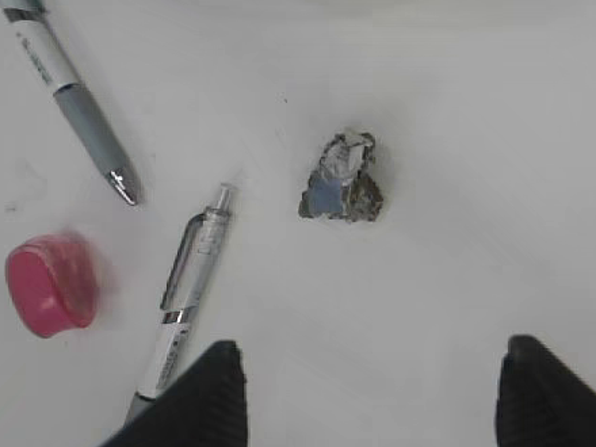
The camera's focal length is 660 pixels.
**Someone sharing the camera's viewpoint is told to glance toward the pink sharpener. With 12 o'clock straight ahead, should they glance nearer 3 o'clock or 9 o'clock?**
9 o'clock

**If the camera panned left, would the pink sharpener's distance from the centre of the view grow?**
No

